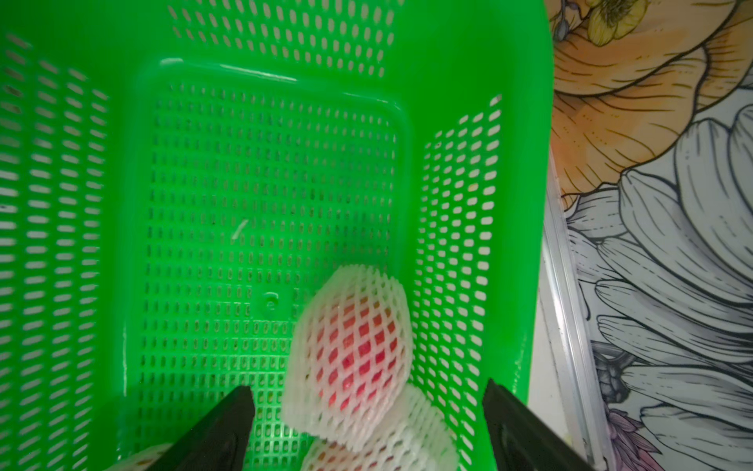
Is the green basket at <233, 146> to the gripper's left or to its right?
left
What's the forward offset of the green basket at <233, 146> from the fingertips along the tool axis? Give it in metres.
0.138
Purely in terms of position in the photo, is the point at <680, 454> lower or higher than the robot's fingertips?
lower
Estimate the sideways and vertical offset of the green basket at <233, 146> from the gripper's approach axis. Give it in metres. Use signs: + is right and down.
-0.100, -0.063
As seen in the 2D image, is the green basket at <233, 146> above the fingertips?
yes
